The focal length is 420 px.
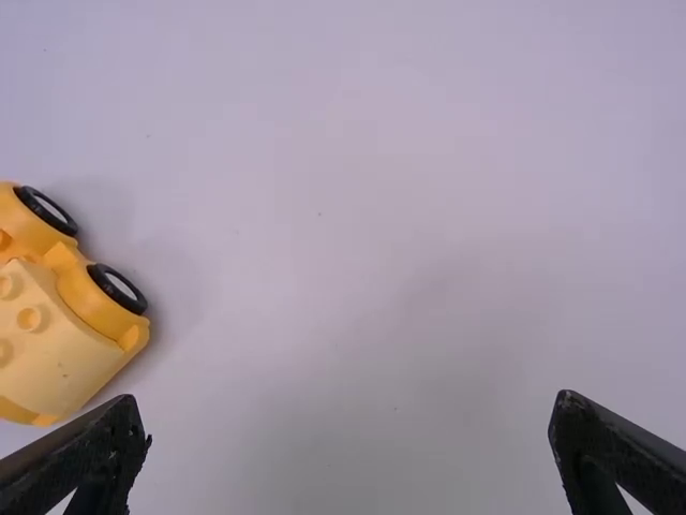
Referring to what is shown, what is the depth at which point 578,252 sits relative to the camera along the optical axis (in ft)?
0.612

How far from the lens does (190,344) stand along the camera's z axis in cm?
17.9

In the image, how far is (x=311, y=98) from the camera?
20.3 cm

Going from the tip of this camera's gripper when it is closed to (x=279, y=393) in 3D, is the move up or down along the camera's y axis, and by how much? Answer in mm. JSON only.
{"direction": "down", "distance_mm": 19}

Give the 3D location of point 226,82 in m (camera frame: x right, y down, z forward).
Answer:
(-0.058, -0.089, 0.205)

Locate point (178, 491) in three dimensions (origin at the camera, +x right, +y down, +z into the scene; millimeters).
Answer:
(-66, 92, 167)

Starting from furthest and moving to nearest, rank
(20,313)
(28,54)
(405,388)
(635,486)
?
(28,54), (405,388), (20,313), (635,486)

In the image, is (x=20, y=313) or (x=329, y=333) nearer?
(x=20, y=313)

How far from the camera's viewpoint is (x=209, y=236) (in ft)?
0.620

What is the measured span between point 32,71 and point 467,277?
0.234 metres

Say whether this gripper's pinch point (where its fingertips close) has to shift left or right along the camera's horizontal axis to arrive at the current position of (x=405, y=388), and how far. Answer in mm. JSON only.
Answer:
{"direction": "right", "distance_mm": 25}

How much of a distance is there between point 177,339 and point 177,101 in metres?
0.114

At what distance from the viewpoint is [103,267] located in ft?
0.549

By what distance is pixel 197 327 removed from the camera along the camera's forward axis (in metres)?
0.180

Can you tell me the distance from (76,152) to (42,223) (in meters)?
0.054

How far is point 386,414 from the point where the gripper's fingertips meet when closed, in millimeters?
84

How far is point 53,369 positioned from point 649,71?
29.0 centimetres

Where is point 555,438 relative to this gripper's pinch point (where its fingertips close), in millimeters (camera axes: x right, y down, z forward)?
(46, 4, -2)

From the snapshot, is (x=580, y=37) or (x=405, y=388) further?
(x=580, y=37)

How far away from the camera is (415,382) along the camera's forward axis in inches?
6.89

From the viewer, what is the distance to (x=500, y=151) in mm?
197

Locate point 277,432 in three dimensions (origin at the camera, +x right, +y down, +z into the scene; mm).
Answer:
(-27, 70, 171)

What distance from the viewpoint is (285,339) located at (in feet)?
0.588

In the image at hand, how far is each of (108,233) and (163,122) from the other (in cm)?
5.9

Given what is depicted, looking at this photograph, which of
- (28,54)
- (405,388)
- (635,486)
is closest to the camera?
(635,486)

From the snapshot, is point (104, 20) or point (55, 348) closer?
point (55, 348)

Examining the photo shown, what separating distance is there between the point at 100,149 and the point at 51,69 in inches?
2.09
